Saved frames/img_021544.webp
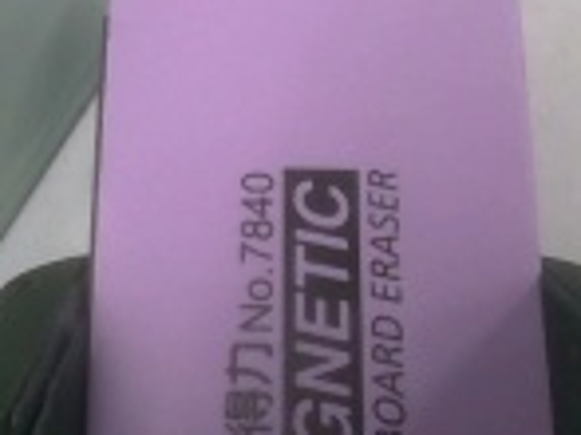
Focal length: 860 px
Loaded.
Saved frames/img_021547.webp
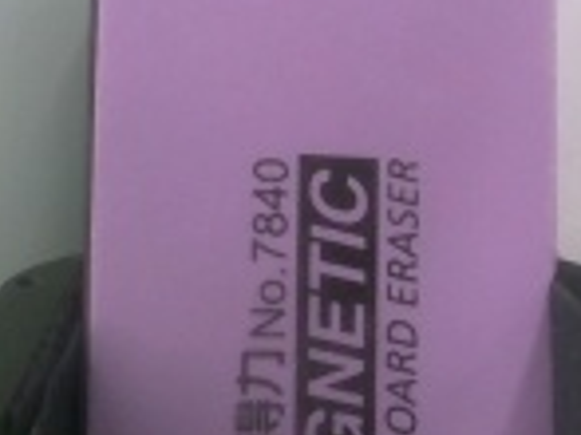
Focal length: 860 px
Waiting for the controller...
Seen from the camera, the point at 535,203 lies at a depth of 9 cm.
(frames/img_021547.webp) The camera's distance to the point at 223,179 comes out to 8 cm.
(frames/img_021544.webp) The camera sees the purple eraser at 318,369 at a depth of 8 cm.
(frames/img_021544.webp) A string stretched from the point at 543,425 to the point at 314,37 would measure 5 cm.
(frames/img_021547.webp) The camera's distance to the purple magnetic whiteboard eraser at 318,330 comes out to 8 cm.
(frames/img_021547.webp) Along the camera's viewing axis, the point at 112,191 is 8 cm out.
